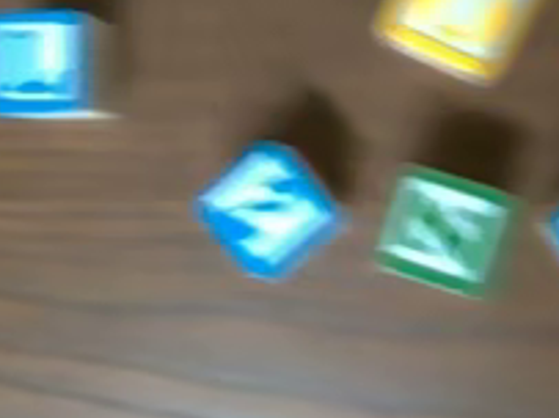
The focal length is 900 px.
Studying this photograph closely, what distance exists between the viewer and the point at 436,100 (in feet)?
0.917

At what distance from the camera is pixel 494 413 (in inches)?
11.05

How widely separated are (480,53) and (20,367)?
184 mm

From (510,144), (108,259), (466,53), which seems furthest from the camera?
(108,259)

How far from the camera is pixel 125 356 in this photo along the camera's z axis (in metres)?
0.300

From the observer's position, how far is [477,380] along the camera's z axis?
28.1cm

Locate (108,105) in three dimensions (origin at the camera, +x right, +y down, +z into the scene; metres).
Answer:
(-0.056, -0.033, 0.292)

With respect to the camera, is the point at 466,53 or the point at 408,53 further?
the point at 408,53

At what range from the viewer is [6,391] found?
0.309 meters

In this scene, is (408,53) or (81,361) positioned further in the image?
(81,361)

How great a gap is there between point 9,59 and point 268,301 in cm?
11.1

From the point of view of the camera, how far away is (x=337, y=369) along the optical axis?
288 mm

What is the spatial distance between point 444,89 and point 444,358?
8.3 centimetres

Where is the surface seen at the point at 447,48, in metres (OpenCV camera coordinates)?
(0.044, -0.042, 0.248)

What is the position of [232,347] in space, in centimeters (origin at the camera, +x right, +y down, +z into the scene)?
(-1.6, 4.6, 29.4)

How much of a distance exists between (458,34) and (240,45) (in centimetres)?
7.2

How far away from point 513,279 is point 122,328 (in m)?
0.128

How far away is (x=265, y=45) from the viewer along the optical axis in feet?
0.943

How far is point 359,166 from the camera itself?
0.284 meters

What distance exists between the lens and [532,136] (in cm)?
27.5

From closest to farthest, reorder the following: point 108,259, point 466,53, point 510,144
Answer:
point 466,53 < point 510,144 < point 108,259

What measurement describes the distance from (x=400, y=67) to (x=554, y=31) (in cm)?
4.5

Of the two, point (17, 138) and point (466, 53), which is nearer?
point (466, 53)
